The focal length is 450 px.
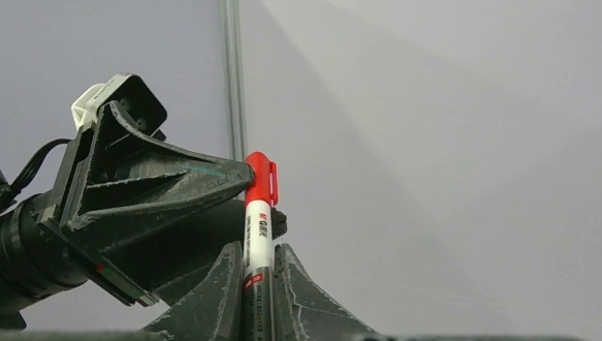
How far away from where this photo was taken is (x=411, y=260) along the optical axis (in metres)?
0.795

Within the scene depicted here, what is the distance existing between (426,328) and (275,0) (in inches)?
27.12

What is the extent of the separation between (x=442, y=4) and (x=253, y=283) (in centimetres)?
70.0

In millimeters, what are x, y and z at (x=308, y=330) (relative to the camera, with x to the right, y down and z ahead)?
(1, 28, 77)

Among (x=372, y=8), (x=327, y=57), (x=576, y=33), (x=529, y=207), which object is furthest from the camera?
(x=327, y=57)

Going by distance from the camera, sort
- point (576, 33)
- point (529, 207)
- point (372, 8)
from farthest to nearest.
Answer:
1. point (372, 8)
2. point (529, 207)
3. point (576, 33)

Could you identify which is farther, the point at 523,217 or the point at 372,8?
the point at 372,8

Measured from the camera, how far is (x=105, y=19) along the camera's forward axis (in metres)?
0.781

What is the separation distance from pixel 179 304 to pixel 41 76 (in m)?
0.740

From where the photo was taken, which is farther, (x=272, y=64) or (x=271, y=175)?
(x=272, y=64)

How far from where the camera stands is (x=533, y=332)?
0.689m

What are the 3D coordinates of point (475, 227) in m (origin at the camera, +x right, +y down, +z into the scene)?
(0.274, 0.092, 0.725)

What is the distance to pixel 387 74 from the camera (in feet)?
2.581

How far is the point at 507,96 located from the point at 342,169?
0.997 ft

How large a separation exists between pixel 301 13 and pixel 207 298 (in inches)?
33.70

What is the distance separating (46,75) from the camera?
27.49 inches

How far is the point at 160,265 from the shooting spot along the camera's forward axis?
0.718 ft

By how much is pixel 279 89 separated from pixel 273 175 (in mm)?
751

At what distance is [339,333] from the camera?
0.251 feet

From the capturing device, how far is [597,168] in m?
0.626

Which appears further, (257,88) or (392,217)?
(257,88)

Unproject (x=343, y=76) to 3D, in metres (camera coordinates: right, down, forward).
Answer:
(0.075, -0.169, 0.838)

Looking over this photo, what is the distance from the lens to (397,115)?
0.783 metres
